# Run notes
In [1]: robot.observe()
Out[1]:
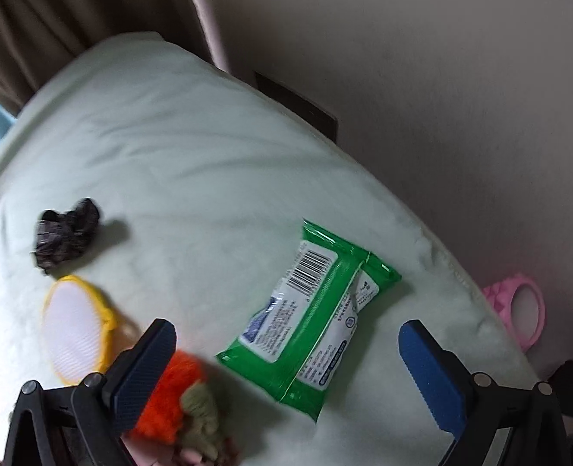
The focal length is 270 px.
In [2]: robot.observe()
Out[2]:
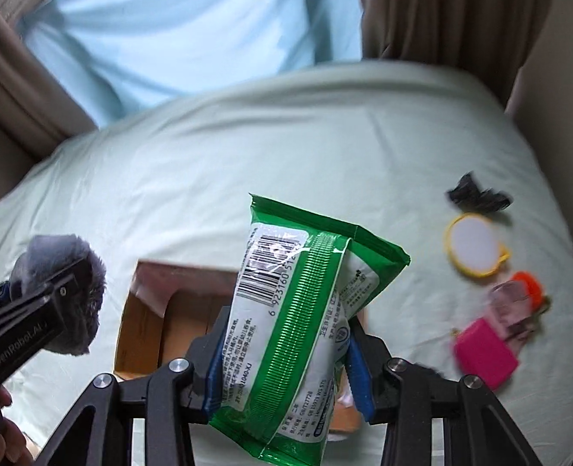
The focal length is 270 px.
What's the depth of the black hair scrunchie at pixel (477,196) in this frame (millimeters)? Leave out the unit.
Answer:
350
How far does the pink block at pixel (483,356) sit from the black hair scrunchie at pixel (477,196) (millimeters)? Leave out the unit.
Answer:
250
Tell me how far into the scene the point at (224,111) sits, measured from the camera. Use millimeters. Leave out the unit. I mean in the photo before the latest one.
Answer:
236
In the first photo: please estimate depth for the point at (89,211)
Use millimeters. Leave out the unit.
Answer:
185
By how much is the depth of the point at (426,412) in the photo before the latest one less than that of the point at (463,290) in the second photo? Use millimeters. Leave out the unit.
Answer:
182
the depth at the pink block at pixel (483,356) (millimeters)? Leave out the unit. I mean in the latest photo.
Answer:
238
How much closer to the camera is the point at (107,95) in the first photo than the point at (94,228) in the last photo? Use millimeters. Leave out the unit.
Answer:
223
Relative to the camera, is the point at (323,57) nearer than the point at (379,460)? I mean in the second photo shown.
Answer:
No.
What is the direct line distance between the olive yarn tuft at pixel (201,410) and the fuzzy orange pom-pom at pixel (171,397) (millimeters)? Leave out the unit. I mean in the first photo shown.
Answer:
19
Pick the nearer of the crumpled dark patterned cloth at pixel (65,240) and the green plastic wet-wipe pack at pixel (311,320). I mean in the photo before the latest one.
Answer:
green plastic wet-wipe pack
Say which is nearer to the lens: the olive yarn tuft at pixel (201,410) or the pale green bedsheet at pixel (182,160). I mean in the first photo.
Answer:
olive yarn tuft
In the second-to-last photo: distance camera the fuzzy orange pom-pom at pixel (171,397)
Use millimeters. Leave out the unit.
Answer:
117
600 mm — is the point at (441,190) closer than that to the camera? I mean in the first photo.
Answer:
Yes.
